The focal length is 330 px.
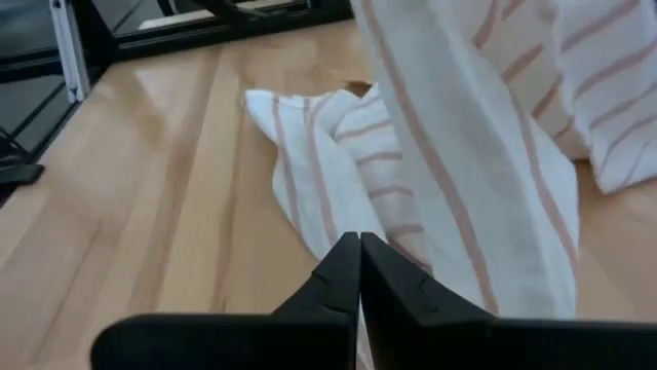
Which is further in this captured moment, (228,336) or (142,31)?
(142,31)

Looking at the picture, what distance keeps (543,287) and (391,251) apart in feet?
0.290

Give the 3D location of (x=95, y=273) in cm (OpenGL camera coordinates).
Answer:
(-17.4, -6.4, -24.4)

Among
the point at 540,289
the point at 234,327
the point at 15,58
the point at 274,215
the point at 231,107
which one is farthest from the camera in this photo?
the point at 15,58

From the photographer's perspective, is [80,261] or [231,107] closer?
[80,261]

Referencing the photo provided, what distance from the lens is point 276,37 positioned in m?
0.503

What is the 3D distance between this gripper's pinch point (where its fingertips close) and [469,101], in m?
0.072

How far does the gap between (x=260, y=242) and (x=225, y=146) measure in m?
0.129

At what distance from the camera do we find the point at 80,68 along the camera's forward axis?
17.98 inches

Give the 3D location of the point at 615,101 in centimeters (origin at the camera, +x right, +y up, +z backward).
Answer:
(18.3, 5.5, -21.1)

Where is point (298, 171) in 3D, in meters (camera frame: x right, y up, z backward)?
(-0.026, 0.013, -0.263)

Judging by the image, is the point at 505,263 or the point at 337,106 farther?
the point at 337,106

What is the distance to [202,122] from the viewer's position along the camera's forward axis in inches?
14.36

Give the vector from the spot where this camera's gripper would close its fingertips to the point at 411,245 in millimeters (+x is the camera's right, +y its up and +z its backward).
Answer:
(39, -17, -95)

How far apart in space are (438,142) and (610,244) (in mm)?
157

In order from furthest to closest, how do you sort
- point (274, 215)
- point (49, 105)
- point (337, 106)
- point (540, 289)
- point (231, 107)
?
1. point (49, 105)
2. point (231, 107)
3. point (337, 106)
4. point (274, 215)
5. point (540, 289)

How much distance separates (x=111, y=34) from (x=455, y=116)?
1.915 ft

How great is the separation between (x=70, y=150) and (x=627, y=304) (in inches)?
19.61

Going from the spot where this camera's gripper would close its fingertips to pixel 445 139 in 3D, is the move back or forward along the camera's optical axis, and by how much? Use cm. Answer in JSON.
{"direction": "forward", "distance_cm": 2.9}

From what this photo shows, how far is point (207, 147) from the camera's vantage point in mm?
332

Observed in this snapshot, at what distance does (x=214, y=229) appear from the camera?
25.8 cm

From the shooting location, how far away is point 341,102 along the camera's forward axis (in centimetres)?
30.6

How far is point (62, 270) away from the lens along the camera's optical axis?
0.250 metres

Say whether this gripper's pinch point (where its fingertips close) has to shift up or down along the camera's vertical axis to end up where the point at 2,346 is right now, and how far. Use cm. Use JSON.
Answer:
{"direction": "down", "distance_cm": 8.4}

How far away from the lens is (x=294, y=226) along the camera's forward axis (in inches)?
9.81

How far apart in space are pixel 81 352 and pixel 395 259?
0.226 metres

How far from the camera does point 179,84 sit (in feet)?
1.437
